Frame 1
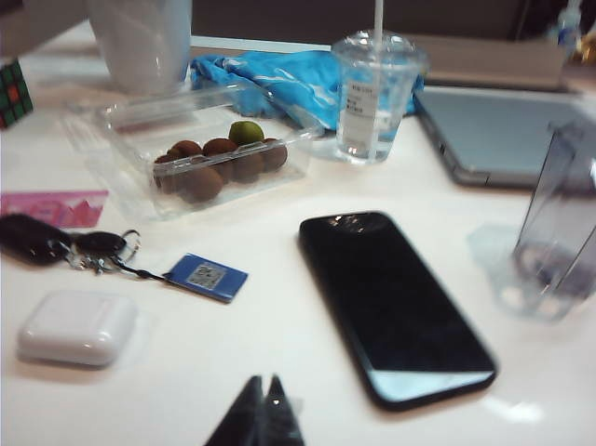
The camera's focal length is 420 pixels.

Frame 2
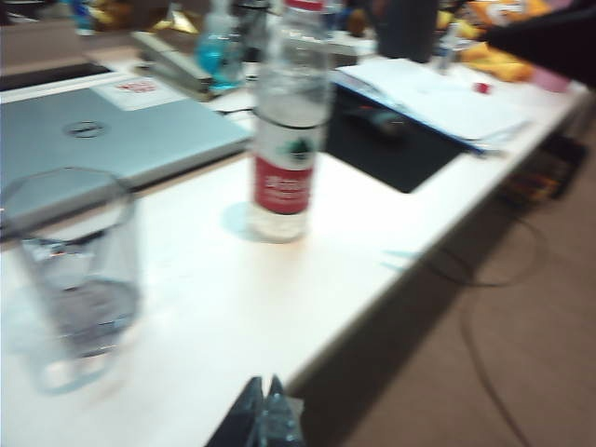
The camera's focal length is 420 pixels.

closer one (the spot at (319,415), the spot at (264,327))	the spot at (264,327)
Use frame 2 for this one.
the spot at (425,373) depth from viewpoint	1294 millimetres
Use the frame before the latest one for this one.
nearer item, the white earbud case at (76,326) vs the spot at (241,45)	the white earbud case at (76,326)
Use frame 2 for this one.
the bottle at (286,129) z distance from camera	344 millimetres
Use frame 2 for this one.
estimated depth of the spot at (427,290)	1589 millimetres
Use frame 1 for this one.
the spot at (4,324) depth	250 millimetres
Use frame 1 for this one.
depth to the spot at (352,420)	222 millimetres
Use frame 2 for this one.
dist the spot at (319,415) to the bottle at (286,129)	992 millimetres
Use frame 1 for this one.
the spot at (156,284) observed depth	287 millimetres
